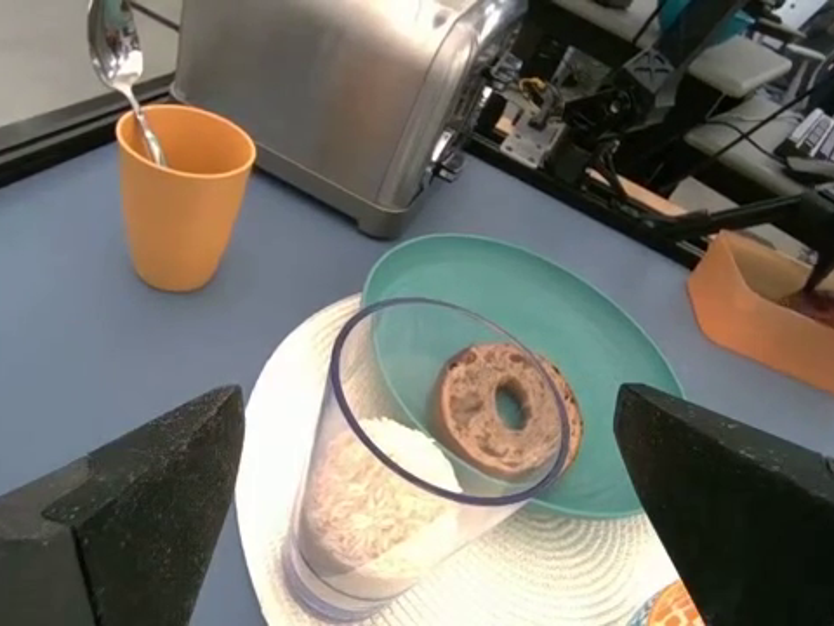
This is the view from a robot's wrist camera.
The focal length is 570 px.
Prompt: If the photo were mistakenly rotated 180 degrees and then flipped left-to-right, which side of centre would the orange cup be on, right or left?
Response: Left.

Prompt: Compared with the spot now at the image centre, does the orange cup slip out of the picture earlier or later when the camera turns left?
Response: Later.

